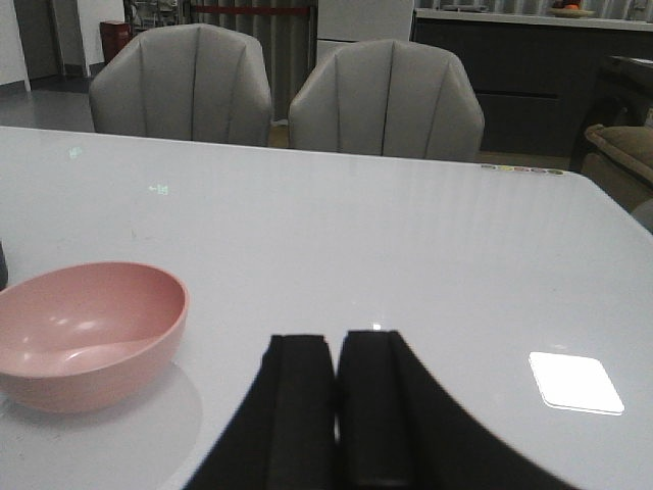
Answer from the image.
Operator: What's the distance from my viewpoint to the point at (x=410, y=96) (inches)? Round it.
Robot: 50 inches
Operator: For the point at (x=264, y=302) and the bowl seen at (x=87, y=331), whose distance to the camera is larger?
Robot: the point at (x=264, y=302)
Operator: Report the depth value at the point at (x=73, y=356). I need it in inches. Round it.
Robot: 15 inches
